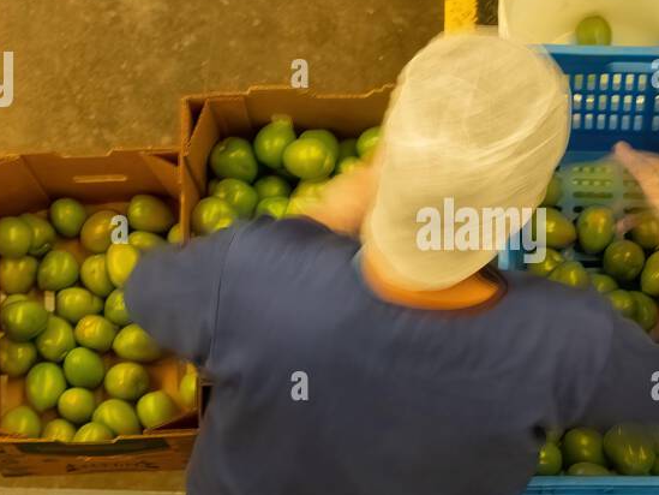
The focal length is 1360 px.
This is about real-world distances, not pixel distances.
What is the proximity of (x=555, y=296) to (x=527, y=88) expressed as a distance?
33 centimetres

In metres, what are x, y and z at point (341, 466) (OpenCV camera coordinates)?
(0.02, 0.34, 2.08)

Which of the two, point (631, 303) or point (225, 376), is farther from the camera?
point (631, 303)

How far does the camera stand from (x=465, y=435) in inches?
79.0

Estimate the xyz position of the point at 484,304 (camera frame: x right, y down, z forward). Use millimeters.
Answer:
(223, 82, 1946)

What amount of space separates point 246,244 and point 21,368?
5.36ft

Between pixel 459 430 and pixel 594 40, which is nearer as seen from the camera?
pixel 459 430

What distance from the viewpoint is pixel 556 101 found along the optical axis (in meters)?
1.87

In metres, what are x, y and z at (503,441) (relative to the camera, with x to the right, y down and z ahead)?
(0.26, 0.29, 2.02)

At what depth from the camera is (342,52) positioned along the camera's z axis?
13.3ft

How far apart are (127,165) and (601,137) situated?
118 cm

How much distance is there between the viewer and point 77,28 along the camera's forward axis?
13.7 ft

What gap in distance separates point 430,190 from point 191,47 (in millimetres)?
2435

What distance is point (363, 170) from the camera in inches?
91.0

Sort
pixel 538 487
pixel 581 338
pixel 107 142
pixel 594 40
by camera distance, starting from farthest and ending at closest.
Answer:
1. pixel 107 142
2. pixel 594 40
3. pixel 538 487
4. pixel 581 338

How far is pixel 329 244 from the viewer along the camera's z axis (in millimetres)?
2013

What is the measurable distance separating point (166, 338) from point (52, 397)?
140 centimetres

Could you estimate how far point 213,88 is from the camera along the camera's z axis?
13.3 ft

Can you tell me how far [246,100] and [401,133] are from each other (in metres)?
1.57

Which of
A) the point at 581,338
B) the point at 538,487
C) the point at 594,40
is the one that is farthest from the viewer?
the point at 594,40

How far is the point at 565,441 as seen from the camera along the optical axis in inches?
109

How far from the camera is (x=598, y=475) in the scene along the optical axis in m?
2.67

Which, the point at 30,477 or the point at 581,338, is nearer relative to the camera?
the point at 581,338
